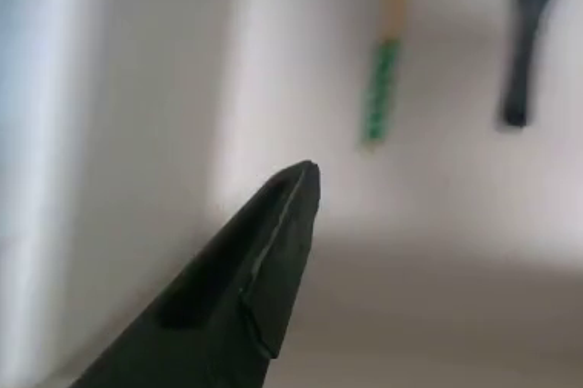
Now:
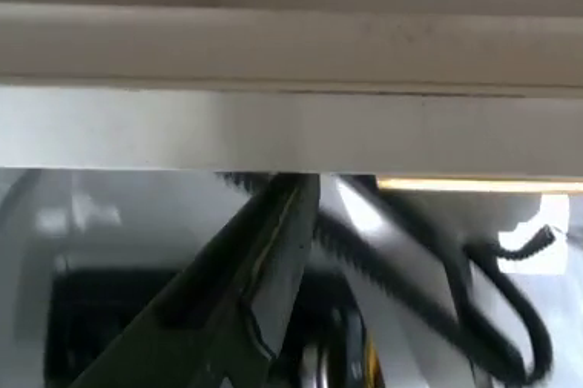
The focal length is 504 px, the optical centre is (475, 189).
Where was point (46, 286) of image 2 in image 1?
out of view
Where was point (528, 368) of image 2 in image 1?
out of view
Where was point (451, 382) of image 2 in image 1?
out of view
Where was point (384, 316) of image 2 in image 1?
out of view
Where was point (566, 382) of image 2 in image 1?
out of view
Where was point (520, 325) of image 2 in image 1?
out of view
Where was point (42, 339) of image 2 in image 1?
out of view
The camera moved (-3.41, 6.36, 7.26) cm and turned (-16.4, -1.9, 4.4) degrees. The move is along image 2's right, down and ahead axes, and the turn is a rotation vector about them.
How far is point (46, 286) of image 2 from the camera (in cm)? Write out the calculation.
Match in image 1: out of view, so can't triangulate
Depth: about 44.0 cm
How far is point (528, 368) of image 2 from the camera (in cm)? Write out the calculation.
Match in image 1: out of view, so can't triangulate
Depth: about 50.0 cm
